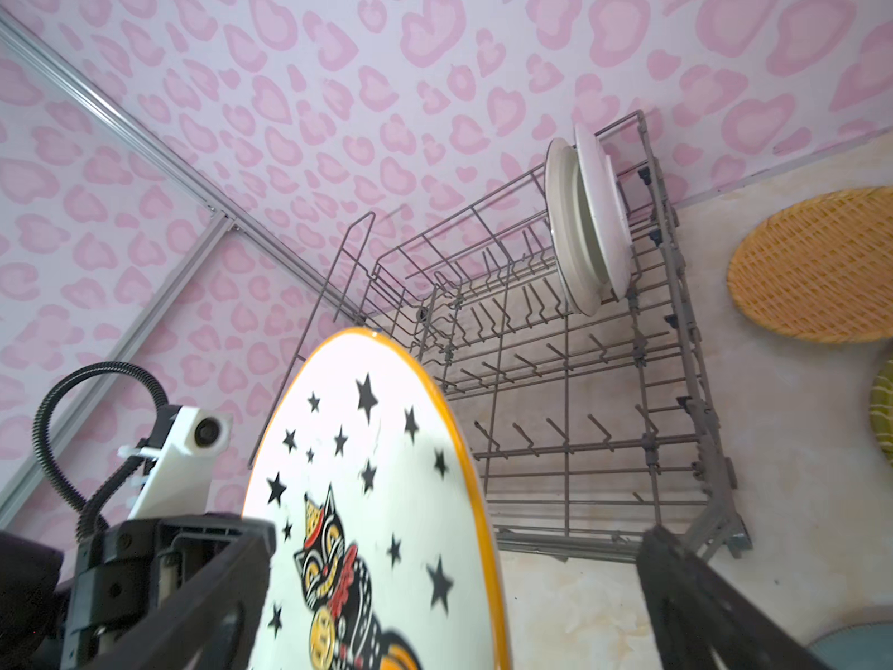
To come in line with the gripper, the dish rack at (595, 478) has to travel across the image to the left.
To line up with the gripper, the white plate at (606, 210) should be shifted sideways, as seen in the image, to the left.
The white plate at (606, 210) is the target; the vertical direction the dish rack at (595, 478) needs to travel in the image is up.
